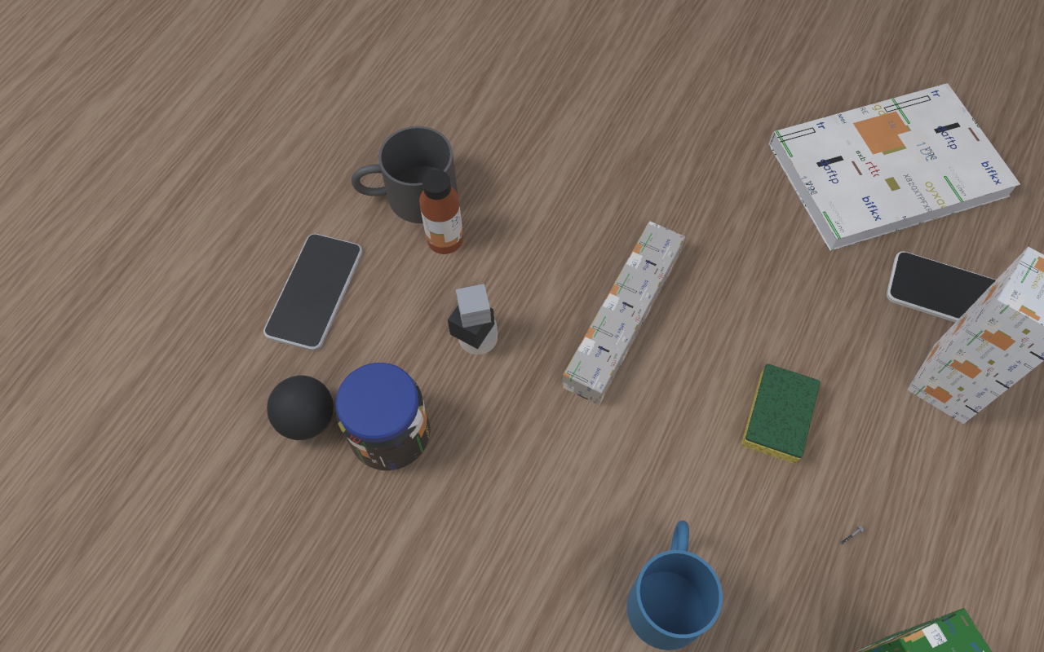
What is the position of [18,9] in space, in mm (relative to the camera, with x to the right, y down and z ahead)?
(-693, -436, 1208)

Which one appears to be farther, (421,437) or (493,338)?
(493,338)

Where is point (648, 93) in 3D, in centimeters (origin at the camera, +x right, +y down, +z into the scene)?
(16.4, -30.1, 113.4)

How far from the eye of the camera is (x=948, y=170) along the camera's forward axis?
1045 mm

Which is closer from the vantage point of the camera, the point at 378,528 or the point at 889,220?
the point at 378,528

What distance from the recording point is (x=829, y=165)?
1049mm

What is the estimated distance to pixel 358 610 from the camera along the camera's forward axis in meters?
0.845

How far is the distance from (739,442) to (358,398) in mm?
396

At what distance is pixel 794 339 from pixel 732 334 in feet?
0.224

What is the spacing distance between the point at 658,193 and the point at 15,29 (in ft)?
2.940

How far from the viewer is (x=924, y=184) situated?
1036 millimetres

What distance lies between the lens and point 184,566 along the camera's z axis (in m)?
0.866

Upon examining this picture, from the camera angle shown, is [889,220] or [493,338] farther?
[889,220]

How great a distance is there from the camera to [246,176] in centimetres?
107.8

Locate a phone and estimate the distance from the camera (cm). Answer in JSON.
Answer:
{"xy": [934, 286], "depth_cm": 99.4}

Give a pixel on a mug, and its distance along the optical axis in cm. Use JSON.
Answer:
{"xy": [674, 596], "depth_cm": 84.6}

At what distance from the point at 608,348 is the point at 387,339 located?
24.7cm

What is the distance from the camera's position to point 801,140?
1067 millimetres

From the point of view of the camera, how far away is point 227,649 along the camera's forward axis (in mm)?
830
